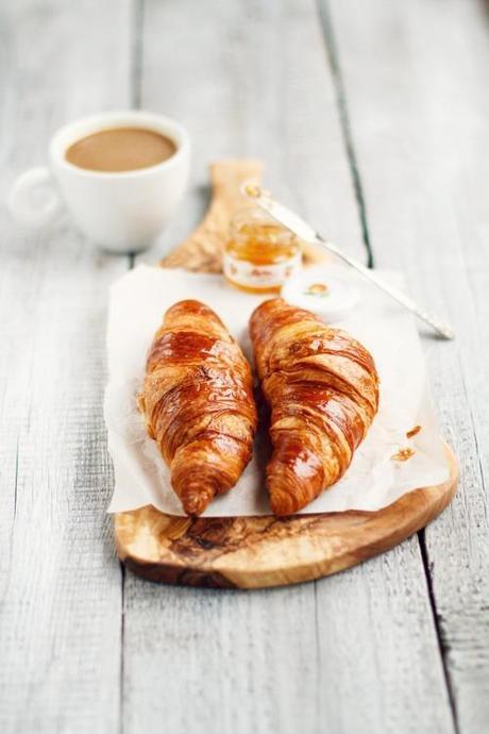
How wide does the white coffee cup measure (metres)?
=> 0.083
The glass jam jar: how wide (metres)?
=> 0.046
From where this photo was taken, how far away is the white coffee cup (metres)?
=> 0.839
The glass jam jar or the croissant at column 309, row 400, which one's closer?
=> croissant
Could you estimate how far the metal butter knife is from the camera (metres)?
=> 0.819
Would a ruler show the croissant at column 309, row 400 as wider than 0.12 meters?
=> No
